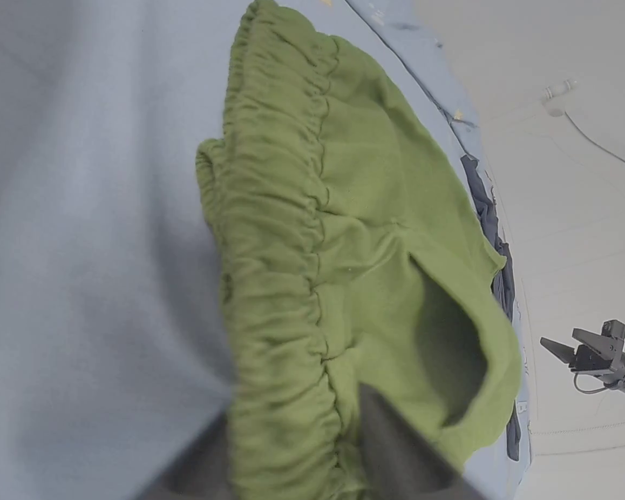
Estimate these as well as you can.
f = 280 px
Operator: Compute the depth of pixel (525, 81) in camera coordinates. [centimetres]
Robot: about 100.1 cm
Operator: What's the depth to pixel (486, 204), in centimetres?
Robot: about 59.1 cm
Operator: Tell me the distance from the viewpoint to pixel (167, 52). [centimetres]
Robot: about 9.3 cm
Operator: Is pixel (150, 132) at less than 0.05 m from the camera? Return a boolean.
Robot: false
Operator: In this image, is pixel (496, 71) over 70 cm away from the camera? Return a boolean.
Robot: true
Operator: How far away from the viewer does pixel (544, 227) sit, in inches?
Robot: about 33.1 in
